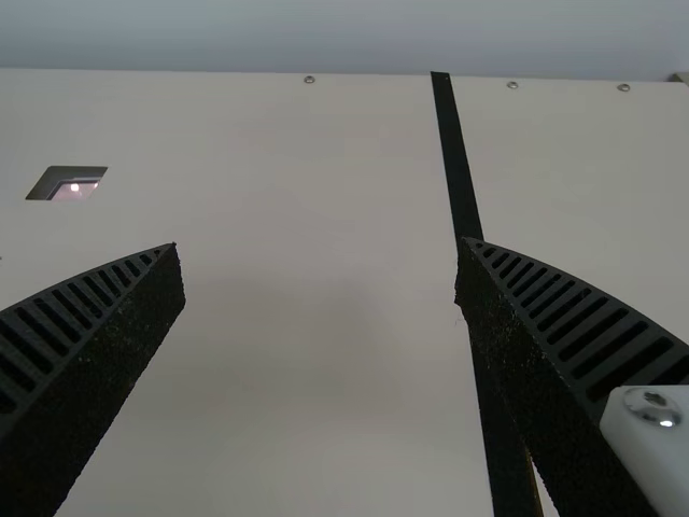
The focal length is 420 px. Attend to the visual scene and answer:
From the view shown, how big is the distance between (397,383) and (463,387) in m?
0.044

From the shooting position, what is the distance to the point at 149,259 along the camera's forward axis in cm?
11.0

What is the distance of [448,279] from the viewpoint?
1.125ft

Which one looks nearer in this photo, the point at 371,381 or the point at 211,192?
the point at 371,381

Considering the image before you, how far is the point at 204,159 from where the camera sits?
43.7 centimetres

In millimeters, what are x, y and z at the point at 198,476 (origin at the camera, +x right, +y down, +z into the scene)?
(-88, 131, 252)

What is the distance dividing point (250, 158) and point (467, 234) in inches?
9.10

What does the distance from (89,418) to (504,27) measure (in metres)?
0.625

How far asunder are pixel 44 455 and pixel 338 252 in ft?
0.972

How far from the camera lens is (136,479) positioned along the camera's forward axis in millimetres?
250

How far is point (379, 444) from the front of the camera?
0.862 feet

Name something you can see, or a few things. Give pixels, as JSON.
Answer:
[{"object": "scanner window", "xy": [66, 183]}]

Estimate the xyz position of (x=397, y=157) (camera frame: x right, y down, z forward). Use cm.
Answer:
(5.4, -10.4, 43.9)

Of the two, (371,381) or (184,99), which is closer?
(371,381)

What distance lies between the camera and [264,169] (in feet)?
1.404

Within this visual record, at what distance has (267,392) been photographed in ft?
0.933

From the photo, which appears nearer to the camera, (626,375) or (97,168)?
(626,375)

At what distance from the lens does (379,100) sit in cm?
50.4
